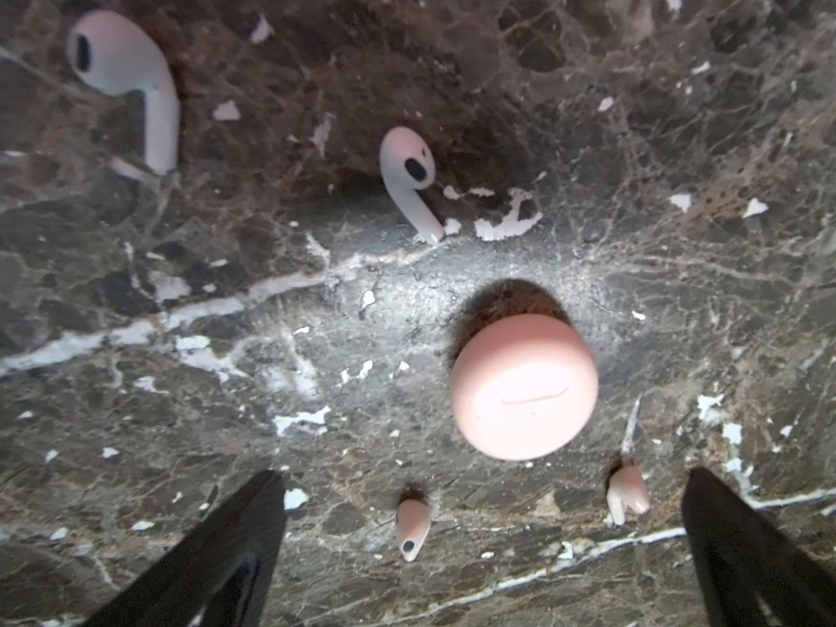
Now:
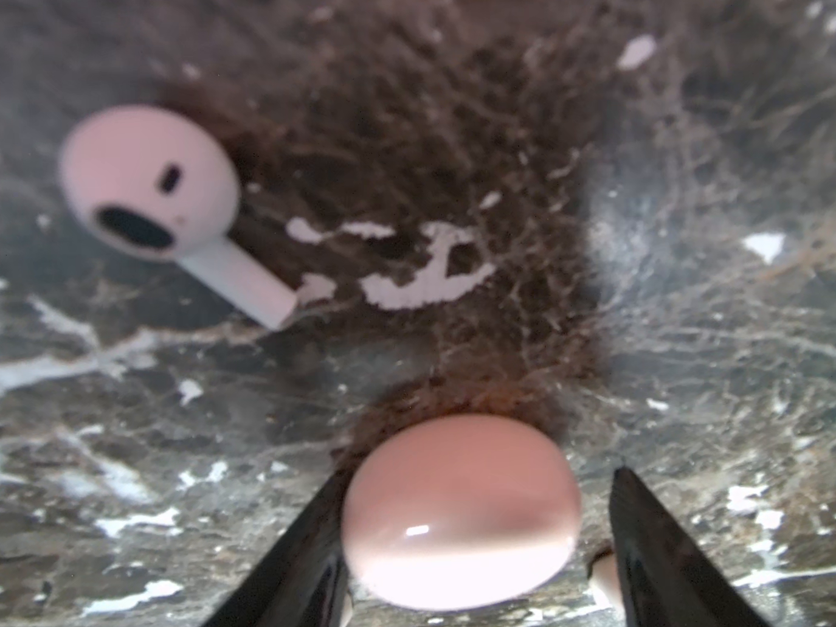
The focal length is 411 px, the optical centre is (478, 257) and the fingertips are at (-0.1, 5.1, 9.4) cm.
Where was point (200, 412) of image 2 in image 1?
[369, 317]
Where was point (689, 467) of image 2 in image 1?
[666, 374]
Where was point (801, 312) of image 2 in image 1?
[710, 245]
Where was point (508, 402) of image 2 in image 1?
[549, 310]
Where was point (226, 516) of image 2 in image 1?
[360, 414]
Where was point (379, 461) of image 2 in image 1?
[476, 343]
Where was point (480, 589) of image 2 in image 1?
[537, 441]
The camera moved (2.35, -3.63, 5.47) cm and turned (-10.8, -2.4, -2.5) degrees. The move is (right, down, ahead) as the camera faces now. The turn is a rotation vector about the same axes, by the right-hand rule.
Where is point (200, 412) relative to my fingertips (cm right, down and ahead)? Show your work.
Same point in image 1: (369, 317)
Lens distortion: small
With the camera's turn undone = (369, 317) rotated by (10.8, 2.4, 2.5) degrees = (387, 235)
Parallax in x = 387 - 200 = 187 px
Pixels from centre = 387 - 478 = -91 px
Depth = (focal length * move right - pixels from centre * move ahead) / parallax = (411 * 2.35 - (-91) * 5.47) / 187 = (965.85 - (-497.77)) / 187 = 1463.62 / 187 = 7.8 cm
Right of the camera = (x - centre x) * depth / focal length = (200 - 478) * 7.8 / 411 = -5.3 cm
Down from the camera = (y - centre y) * depth / focal length = (412 - 257) * 7.8 / 411 = 2.9 cm
Offset = (right, down, depth) - fingertips = (-5.3, 2.9, 7.8) - (-0.1, 5.1, 9.4) = (-5.2, -2.2, -1.6) cm
Would closing now pinch that exact spot? no
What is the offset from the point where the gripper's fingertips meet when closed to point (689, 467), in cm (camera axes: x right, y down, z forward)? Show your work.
Same point in image 1: (666, 374)
Lens distortion: small
With the camera's turn undone = (666, 374) rotated by (10.8, 2.4, 2.5) degrees = (676, 303)
Parallax in y = 303 - 467 = -164 px
Pixels from centre = 303 - 257 = 46 px
Depth = (focal length * move down - pixels from centre * move ahead) / parallax = (411 * (-3.63) - 46 * 5.47) / (-164) = (-1491.93 - 251.62) / (-164) = -1743.55 / (-164) = 10.6 cm
Right of the camera: about 5.5 cm
Down from the camera: about 5.1 cm
Offset = (right, down, depth) - fingertips = (5.5, 5.1, 10.6) - (-0.1, 5.1, 9.4) = (5.6, 0.0, 1.2) cm
Would closing now pinch that exact spot? no
